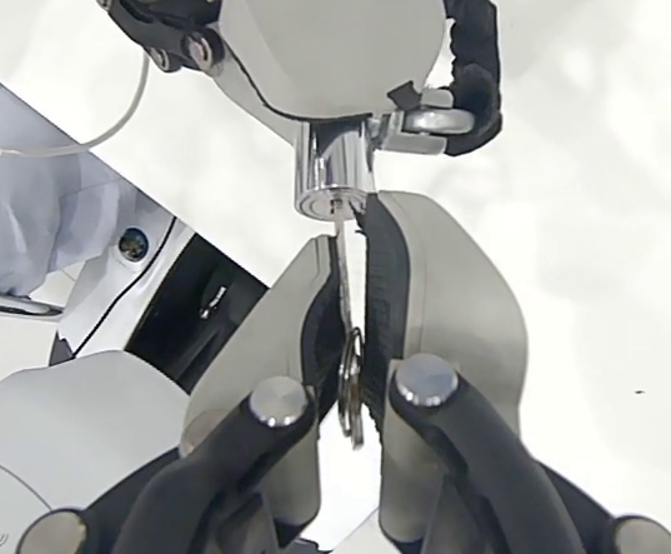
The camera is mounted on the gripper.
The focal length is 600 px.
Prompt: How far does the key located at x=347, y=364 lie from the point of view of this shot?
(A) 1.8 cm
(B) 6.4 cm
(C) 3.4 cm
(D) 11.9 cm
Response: D

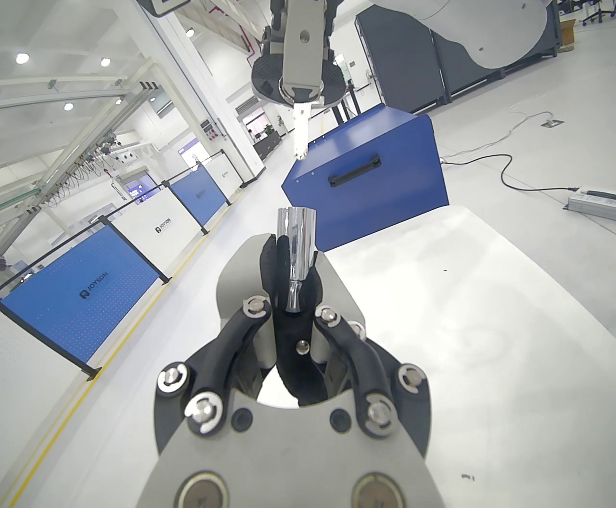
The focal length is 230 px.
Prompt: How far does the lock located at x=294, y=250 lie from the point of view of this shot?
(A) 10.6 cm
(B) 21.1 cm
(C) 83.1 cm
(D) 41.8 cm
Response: A

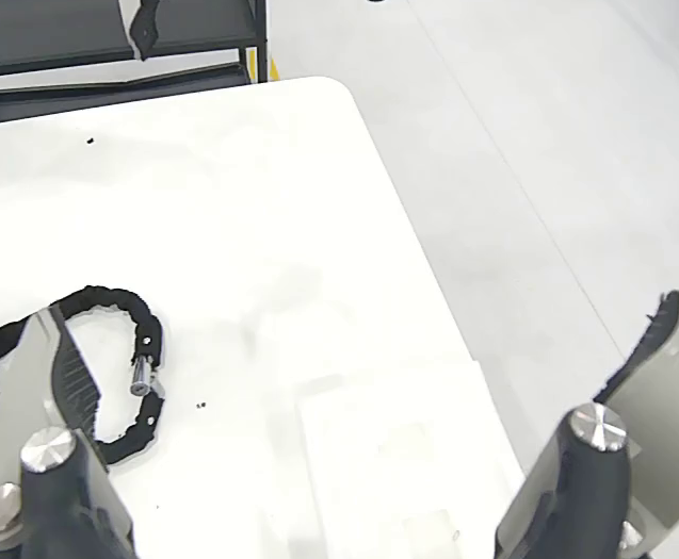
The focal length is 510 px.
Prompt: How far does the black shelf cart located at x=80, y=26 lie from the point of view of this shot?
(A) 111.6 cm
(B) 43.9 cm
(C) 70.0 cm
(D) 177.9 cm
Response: A

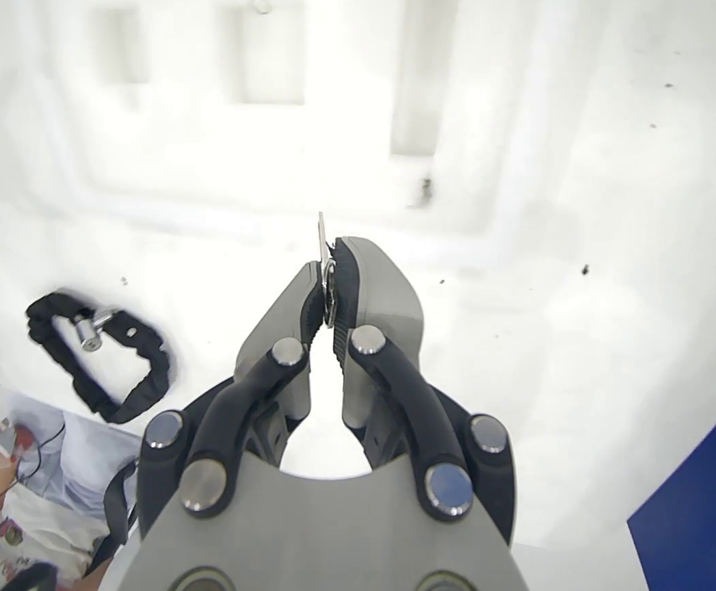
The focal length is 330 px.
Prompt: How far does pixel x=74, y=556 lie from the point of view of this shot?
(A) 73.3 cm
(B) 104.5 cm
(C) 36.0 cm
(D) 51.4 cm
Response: A

